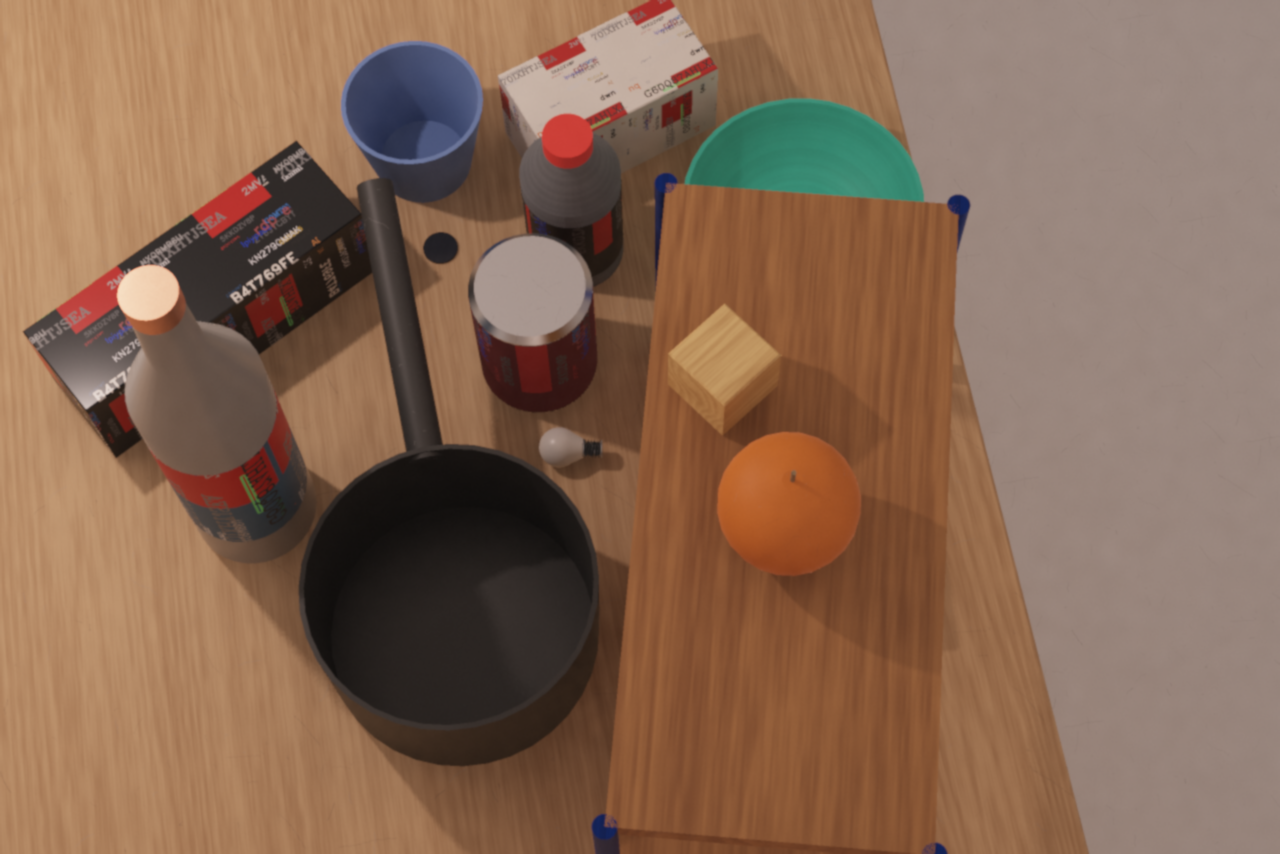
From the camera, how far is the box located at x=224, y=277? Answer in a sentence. The range from the camera to the box located at x=224, y=277 is 1.31 m.
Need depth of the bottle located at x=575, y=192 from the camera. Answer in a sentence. Judging by eye, the bottle located at x=575, y=192 is 1.28 m from the camera.
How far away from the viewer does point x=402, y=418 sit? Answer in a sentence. The estimated depth of point x=402, y=418 from the camera is 1.25 m.
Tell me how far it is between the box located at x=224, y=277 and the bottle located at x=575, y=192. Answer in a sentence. The distance of the box located at x=224, y=277 from the bottle located at x=575, y=192 is about 0.22 m.
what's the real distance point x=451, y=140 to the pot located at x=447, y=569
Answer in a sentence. The actual distance between point x=451, y=140 and the pot located at x=447, y=569 is close to 0.30 m.
